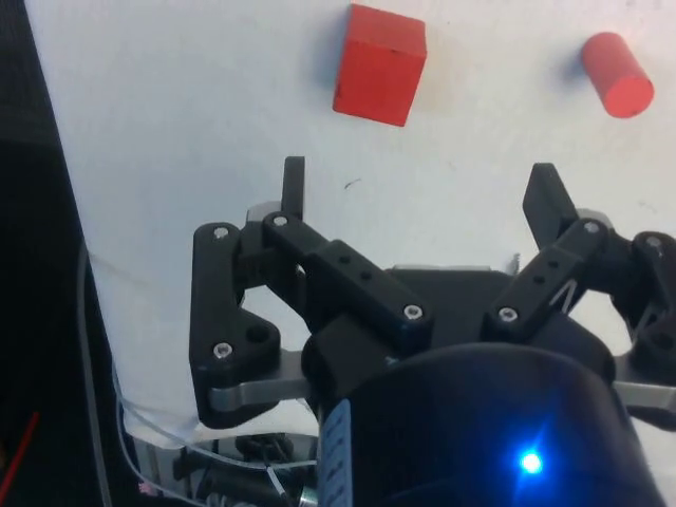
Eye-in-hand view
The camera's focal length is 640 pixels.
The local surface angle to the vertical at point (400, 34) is 1 deg.
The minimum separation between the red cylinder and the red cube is 10cm.
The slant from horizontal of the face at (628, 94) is 3 deg.
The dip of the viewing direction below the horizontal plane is 48 deg.
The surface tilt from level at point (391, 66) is 3 deg.
